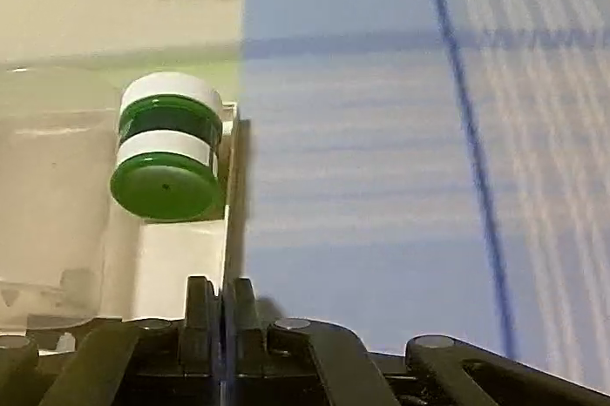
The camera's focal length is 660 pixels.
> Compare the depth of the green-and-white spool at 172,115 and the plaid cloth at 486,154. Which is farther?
the plaid cloth
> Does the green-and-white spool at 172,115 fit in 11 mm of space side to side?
no
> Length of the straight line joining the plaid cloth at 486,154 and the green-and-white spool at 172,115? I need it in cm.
around 10.1 cm
